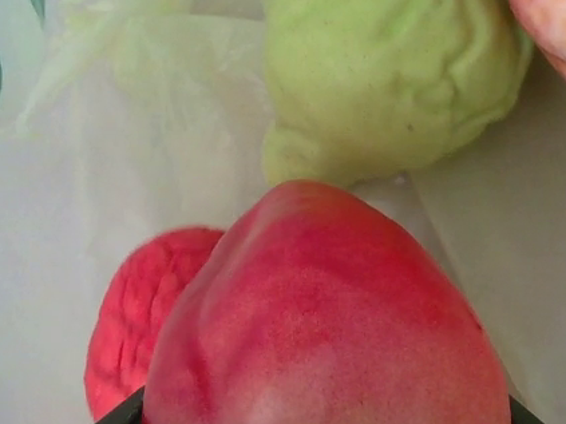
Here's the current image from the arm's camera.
Q: Along the viewing direction, how far away is the bumpy red fruit at (129,319) in mm? Digits only.
A: 136
Q: Along the viewing direction, how far away is point (118,147) in mm? Digits only.
A: 264
Q: Along the viewing direction, how far away is the green fruit at (392,47) in mm? Digits only.
A: 105
Q: Along the viewing direction, how far away is point (39,400) in mm? Digits only.
A: 257
Q: Along the viewing direction, how far away is point (402,212) in mm? Digits only.
A: 150
Q: Along the viewing direction, how far away is point (559,357) in mm? Digits only.
A: 115
Q: 130mm — is point (355,254) closer than that to the camera?
A: yes
